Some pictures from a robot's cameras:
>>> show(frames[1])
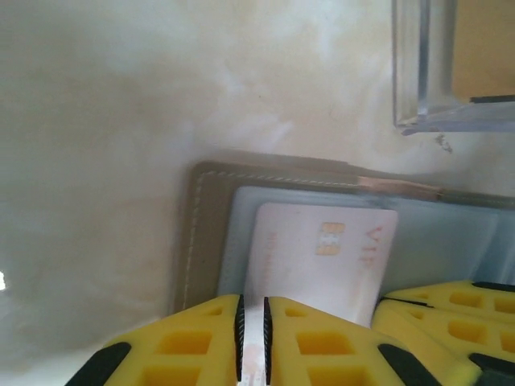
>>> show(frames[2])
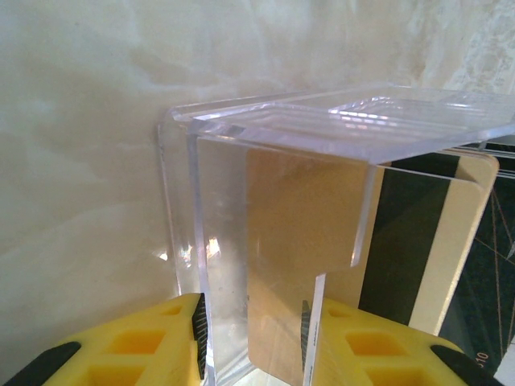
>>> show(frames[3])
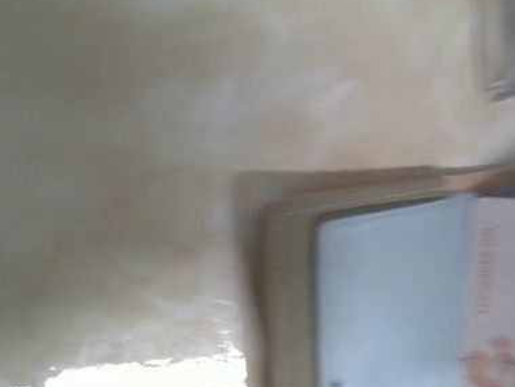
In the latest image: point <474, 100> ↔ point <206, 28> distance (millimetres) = 81
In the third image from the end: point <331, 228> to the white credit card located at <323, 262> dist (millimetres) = 12
